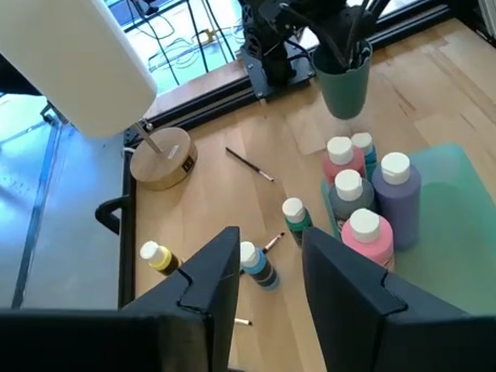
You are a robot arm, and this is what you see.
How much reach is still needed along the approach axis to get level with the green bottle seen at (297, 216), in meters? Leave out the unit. 0.307
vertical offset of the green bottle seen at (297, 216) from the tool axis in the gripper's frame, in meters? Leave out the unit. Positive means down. 0.139
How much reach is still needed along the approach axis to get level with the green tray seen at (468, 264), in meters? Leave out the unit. 0.270
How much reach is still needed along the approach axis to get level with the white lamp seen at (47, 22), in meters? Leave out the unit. 0.363
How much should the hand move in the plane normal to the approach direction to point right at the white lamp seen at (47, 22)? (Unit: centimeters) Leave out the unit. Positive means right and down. -24.2, -9.3
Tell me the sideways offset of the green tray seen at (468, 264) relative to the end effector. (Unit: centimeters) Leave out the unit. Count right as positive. 27.2
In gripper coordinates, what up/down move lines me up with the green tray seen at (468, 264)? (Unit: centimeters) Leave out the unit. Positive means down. 18.6
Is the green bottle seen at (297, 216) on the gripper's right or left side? right
